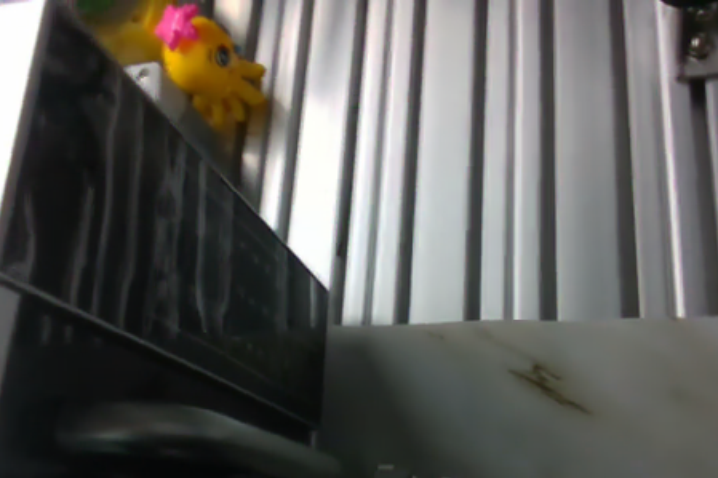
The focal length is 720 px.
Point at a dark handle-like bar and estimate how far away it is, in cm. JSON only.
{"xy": [197, 440], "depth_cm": 20.0}
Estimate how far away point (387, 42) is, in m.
0.480
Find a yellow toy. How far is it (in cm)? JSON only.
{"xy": [203, 64], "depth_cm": 45.8}
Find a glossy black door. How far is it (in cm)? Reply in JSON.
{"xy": [147, 274], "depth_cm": 22.1}
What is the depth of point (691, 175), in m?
0.388
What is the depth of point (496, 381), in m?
0.380
